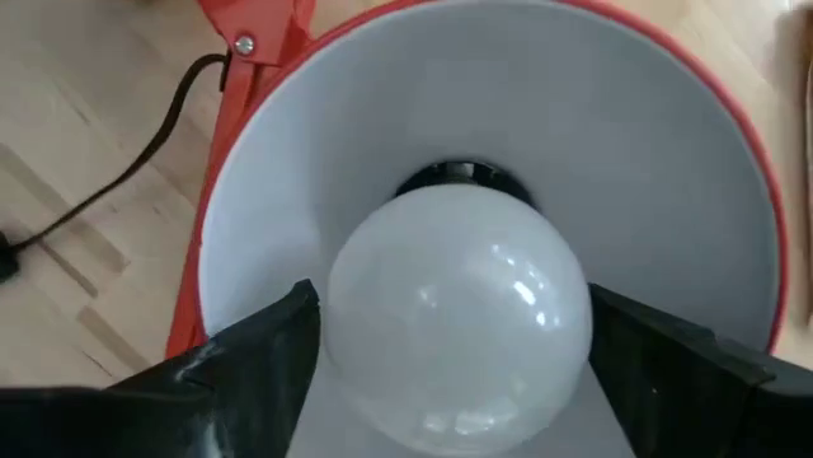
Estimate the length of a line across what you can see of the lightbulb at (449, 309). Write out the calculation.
True size ≈ 5.8 cm
Opposite edges: (376, 211), (539, 431)
Size in pixels = √((539 − 376)² + (431 − 211)²) = 274 px
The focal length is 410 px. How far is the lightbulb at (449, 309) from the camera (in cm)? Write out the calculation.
Depth = focal length × true size / size in pixels = 410 × 5.8 / 274 = 8.7 cm
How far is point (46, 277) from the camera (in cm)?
20.9
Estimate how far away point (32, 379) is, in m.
0.214
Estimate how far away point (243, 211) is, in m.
0.102
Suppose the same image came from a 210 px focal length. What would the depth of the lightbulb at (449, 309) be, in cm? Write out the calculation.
Depth = focal length × true size / size in pixels = 210 × 5.8 / 274 = 4.4 cm
